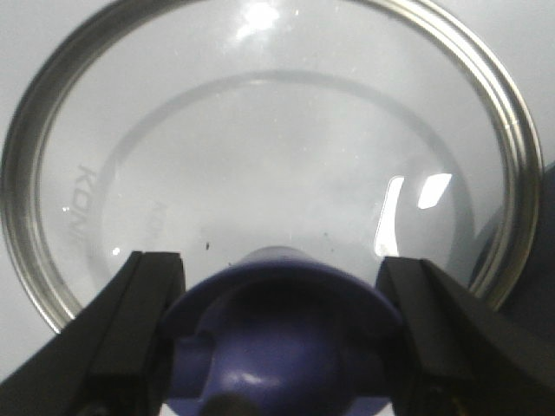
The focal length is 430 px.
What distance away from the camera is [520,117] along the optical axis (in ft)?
0.54

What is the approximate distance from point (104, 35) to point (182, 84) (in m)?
0.03

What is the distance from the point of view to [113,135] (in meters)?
0.17

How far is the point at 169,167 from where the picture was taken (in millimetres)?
175

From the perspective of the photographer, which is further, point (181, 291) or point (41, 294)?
point (41, 294)

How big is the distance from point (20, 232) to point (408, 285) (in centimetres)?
15.4

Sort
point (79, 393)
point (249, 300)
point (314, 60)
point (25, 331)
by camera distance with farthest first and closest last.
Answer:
1. point (25, 331)
2. point (314, 60)
3. point (249, 300)
4. point (79, 393)

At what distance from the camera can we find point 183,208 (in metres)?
0.18

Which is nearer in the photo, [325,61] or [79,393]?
[79,393]

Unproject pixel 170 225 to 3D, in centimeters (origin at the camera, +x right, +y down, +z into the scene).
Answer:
(-4.6, 1.5, 18.3)

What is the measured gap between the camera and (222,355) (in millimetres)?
102

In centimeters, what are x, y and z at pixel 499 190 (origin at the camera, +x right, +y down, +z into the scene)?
(9.1, 0.0, 17.8)

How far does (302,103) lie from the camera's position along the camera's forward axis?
16.6 centimetres

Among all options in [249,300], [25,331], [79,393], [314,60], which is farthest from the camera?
[25,331]

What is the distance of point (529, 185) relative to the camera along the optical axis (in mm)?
168

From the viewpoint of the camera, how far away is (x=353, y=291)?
0.09 m

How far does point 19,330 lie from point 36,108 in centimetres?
10.6

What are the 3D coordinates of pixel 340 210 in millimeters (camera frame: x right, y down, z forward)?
(27, 8, 181)

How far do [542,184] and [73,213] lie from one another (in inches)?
7.46

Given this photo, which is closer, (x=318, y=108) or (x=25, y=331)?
(x=318, y=108)

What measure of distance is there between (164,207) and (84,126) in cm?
4.4

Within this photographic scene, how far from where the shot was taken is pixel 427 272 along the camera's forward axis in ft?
0.34

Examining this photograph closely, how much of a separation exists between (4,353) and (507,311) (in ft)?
0.74
